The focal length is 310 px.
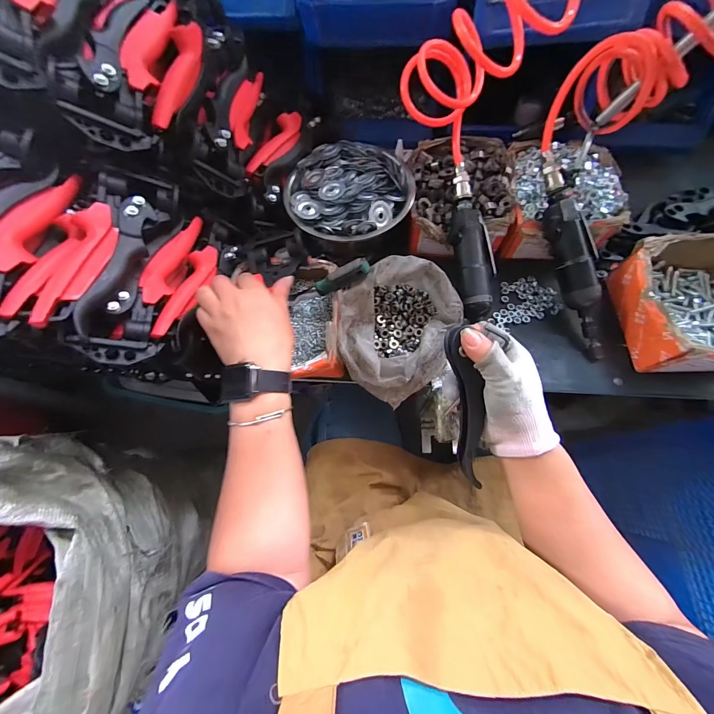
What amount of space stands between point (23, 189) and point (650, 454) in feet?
3.433

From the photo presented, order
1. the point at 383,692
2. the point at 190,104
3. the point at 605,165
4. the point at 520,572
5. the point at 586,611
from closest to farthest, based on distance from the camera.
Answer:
1. the point at 383,692
2. the point at 586,611
3. the point at 520,572
4. the point at 190,104
5. the point at 605,165

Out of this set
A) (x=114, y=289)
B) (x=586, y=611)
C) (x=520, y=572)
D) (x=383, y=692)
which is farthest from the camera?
(x=114, y=289)

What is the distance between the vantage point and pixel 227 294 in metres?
0.327

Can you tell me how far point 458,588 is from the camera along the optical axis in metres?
0.242

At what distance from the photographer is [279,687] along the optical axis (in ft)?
0.601

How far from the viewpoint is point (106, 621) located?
40.8 cm

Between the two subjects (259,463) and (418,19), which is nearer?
(259,463)

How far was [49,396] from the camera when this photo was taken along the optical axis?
2.664 feet

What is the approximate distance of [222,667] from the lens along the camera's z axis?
0.649 feet

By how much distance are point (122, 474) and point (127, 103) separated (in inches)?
23.33

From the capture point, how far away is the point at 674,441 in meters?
0.585

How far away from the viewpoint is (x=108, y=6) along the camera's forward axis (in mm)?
329

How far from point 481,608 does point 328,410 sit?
1.161ft

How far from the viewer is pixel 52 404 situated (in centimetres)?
81.6

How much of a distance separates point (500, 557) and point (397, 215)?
410 mm

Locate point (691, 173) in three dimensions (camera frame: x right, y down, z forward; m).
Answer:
(0.557, -0.306, 0.516)

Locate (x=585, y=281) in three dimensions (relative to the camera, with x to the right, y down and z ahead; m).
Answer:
(0.291, -0.096, 0.394)

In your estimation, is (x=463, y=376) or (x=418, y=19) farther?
(x=418, y=19)

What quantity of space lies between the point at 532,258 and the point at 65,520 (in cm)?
74.8

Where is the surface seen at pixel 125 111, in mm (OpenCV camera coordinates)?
(-241, -256, 322)

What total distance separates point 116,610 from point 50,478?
0.221 meters

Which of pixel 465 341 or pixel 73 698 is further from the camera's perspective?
pixel 73 698
